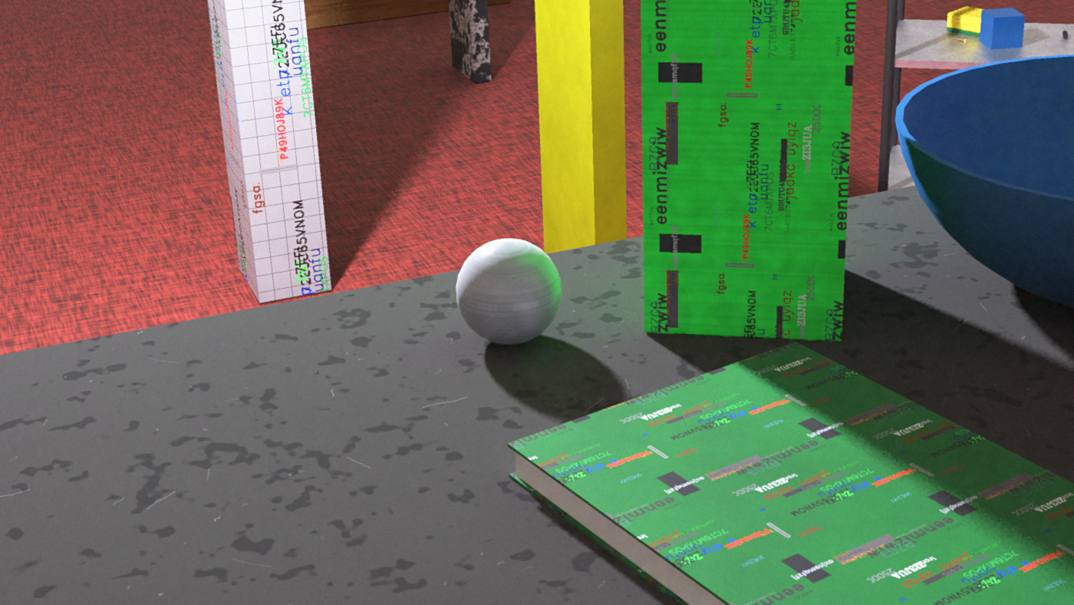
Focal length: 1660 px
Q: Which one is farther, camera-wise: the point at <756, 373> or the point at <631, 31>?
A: The point at <631, 31>.
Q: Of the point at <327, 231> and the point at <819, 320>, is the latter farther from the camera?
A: No.
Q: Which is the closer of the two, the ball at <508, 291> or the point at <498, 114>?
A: The ball at <508, 291>.
